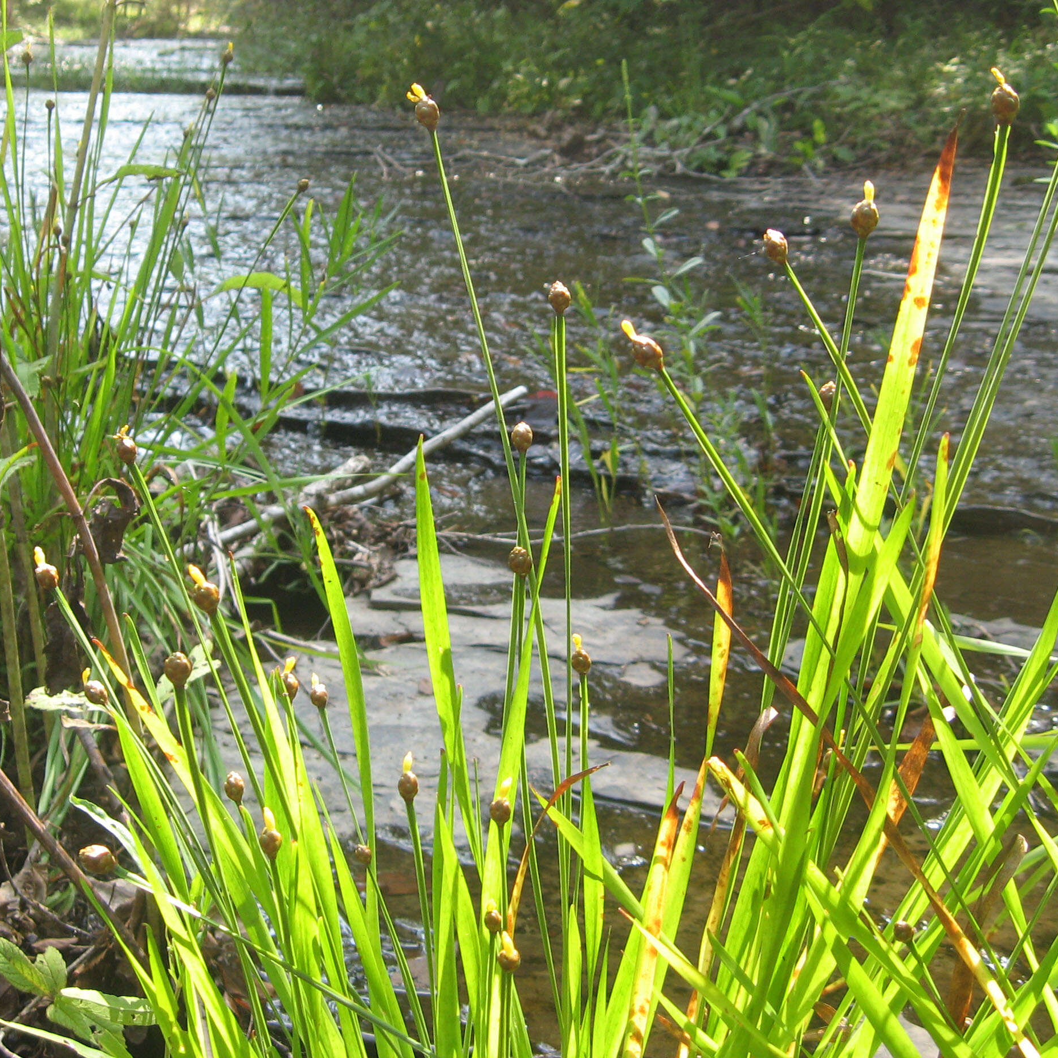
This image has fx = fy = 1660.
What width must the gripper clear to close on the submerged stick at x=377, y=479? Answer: 0.02 metres
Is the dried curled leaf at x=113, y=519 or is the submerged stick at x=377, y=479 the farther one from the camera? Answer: The submerged stick
